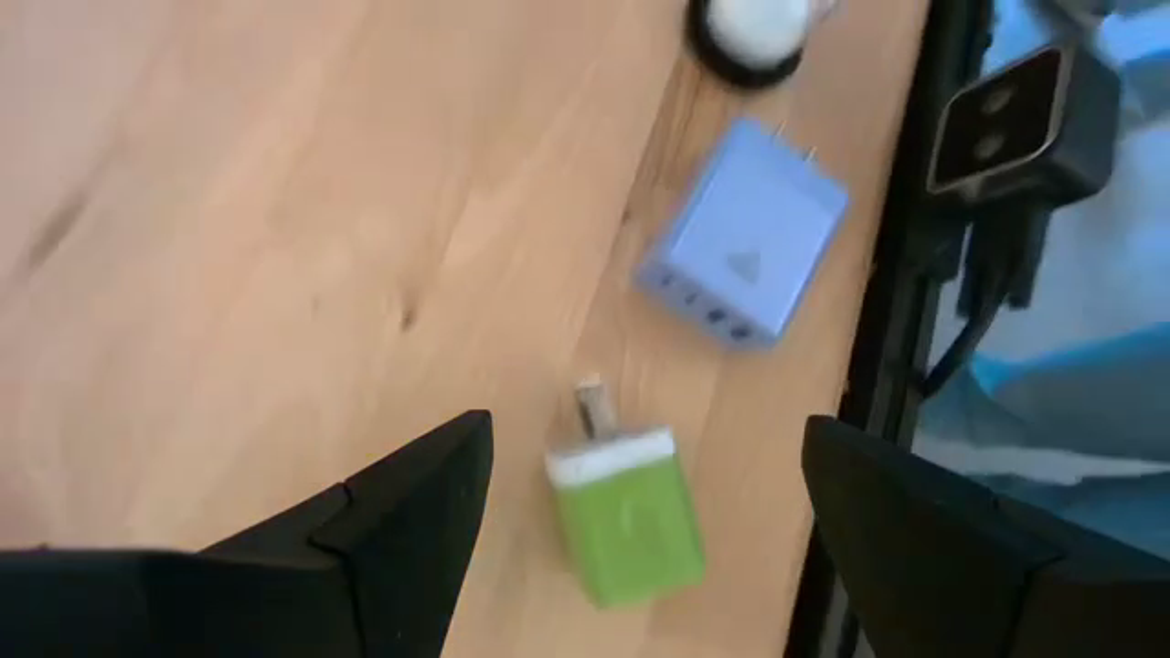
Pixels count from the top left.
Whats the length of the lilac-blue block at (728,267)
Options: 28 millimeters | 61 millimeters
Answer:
61 millimeters
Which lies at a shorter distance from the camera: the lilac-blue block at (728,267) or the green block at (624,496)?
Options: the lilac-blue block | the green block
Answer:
the green block
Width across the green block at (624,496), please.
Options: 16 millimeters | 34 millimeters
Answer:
34 millimeters
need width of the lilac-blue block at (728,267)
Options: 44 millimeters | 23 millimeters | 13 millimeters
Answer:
44 millimeters
